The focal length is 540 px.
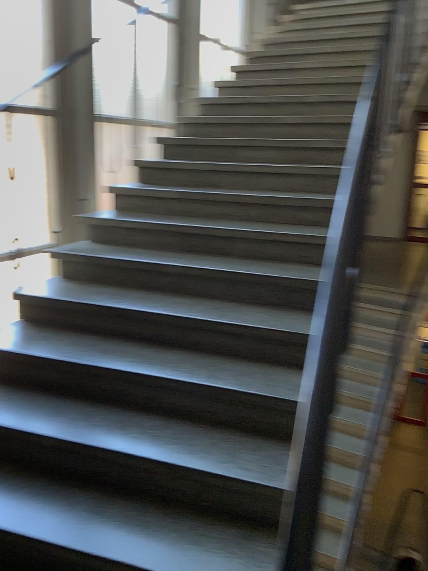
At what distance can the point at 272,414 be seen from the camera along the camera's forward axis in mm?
2045

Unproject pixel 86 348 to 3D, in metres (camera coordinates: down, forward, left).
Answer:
(0.28, 2.46, 0.58)

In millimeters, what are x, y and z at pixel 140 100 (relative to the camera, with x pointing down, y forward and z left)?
(-1584, 4591, 631)

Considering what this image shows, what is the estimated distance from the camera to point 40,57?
338 cm

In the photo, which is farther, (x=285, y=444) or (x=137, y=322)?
(x=137, y=322)

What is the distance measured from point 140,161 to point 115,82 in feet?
3.14

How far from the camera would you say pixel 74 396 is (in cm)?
229

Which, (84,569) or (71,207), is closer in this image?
(84,569)

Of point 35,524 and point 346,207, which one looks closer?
point 35,524

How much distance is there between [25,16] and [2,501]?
9.45 ft

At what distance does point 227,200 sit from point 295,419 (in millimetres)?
2332

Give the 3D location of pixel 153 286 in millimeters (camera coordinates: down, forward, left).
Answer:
(7, 2746, 309)

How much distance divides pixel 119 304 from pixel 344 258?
3.42ft

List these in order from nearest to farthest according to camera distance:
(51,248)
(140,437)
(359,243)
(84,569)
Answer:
(84,569) < (140,437) < (359,243) < (51,248)

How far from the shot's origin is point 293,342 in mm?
2273

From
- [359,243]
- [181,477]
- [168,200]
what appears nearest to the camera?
[181,477]

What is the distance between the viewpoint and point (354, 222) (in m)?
2.35

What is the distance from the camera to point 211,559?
1629 millimetres

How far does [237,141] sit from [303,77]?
107 cm

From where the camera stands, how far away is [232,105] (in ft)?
13.9

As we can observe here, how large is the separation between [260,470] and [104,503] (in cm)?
55

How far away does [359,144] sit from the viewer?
9.89 ft

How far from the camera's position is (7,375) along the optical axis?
236cm
